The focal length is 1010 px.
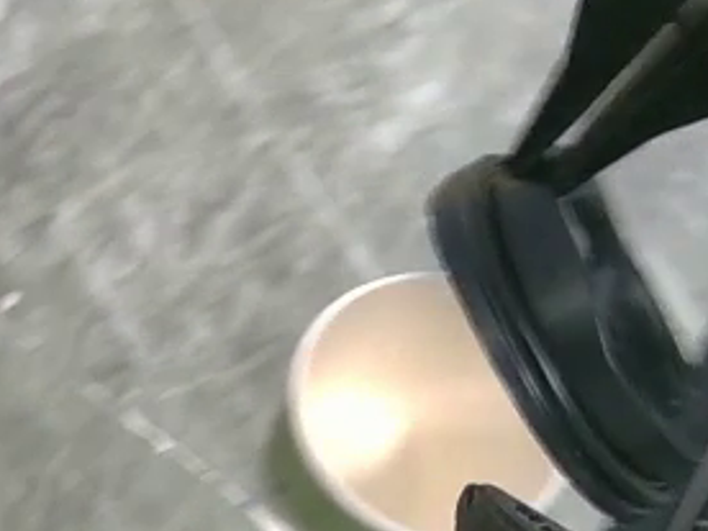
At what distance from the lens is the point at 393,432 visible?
41.6cm

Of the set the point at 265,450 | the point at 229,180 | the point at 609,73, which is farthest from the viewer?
the point at 229,180

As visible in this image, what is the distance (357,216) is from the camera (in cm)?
45.5

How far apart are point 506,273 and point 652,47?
53 millimetres

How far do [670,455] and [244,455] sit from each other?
214mm

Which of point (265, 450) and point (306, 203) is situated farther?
point (306, 203)

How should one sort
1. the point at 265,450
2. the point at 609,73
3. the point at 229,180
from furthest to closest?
the point at 229,180 > the point at 265,450 > the point at 609,73

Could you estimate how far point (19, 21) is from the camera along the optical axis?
0.441 metres

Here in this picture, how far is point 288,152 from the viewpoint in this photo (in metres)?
0.457

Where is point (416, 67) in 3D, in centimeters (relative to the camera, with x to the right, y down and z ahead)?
(2.8, -9.2, 49.6)

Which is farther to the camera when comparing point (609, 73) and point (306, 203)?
point (306, 203)

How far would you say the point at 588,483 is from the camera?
0.696 ft

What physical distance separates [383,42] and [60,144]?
0.163 metres

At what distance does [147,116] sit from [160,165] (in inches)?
0.94

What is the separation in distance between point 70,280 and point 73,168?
0.169 ft

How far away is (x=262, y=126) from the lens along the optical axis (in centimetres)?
45.8

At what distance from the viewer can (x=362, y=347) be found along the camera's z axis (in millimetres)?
366

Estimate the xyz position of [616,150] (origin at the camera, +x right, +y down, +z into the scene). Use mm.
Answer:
(50, -22, 206)

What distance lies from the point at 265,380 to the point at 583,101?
0.239 meters

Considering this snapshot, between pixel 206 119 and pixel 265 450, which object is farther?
pixel 206 119

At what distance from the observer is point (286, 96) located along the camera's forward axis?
0.468 meters

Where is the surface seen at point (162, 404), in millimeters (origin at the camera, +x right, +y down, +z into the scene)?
(-77, 55, 395)

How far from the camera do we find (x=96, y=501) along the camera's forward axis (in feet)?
1.222
